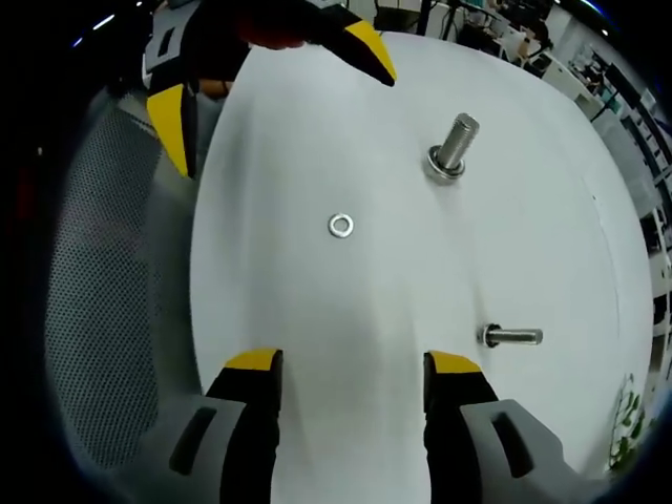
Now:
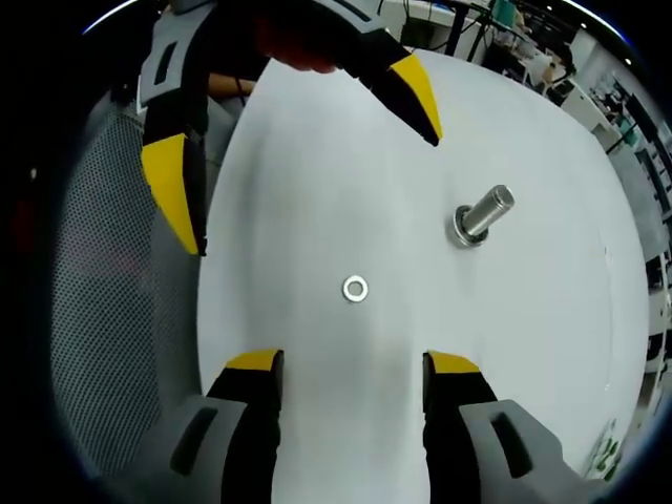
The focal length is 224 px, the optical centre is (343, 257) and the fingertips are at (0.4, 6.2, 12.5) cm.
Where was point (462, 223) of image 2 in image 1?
[437, 159]
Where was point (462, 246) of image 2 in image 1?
[440, 180]
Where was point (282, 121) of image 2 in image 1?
[264, 99]
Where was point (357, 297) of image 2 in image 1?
[344, 233]
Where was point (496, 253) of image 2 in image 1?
[475, 191]
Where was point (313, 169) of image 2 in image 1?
[293, 132]
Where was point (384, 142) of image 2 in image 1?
[355, 98]
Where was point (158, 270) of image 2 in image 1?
[152, 245]
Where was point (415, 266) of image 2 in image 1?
[396, 201]
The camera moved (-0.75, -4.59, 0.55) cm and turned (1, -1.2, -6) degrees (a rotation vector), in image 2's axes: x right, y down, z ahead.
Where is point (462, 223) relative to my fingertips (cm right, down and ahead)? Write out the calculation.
Same point in image 1: (437, 159)
Lens distortion: too large to triangulate
Depth ≈ 16.0 cm
Right of the camera ≈ 9.5 cm
Down from the camera ≈ -2.8 cm
Offset = (right, down, depth) - fingertips = (9.5, -2.8, 16.0) - (0.4, 6.2, 12.5) = (9.1, -9.0, 3.5) cm
Between the fingers? no
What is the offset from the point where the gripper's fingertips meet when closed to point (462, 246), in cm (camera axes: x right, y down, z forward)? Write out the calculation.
Same point in image 1: (440, 180)
Lens distortion: too large to triangulate
Depth ≈ 17.3 cm
Right of the camera ≈ 10.2 cm
Down from the camera ≈ -1.0 cm
Offset = (right, down, depth) - fingertips = (10.2, -1.0, 17.3) - (0.4, 6.2, 12.5) = (9.8, -7.2, 4.8) cm
Between the fingers? no
